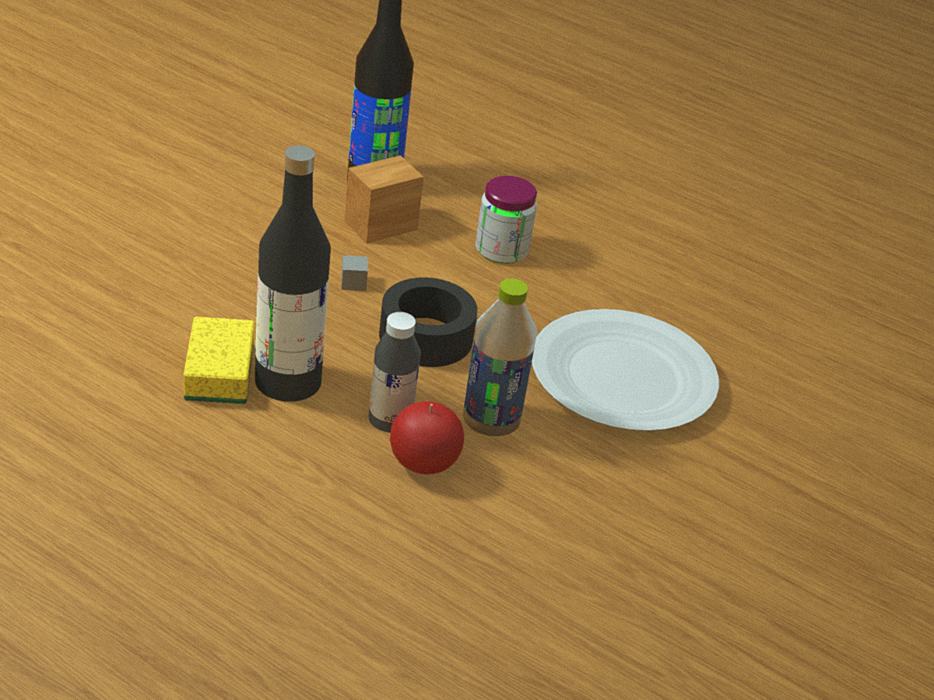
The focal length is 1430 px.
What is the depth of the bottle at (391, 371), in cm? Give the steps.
Physical size ≈ 4.9 cm
Edges: (372, 369), (417, 374)
Size in pixels = √((417 - 372)² + (374 - 369)²) = 45 px
Depth = focal length × physical size / size in pixels = 1430 × 4.9 / 45 = 155.7 cm
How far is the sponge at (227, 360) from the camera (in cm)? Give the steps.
Physical size ≈ 7.0 cm
Edges: (187, 358), (251, 362)
Size in pixels = √((251 - 187)² + (362 - 358)²) = 64 px
Depth = focal length × physical size / size in pixels = 1430 × 7.0 / 64 = 156.4 cm
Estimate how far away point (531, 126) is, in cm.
216.7
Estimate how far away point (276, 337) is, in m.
1.557
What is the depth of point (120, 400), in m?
1.579
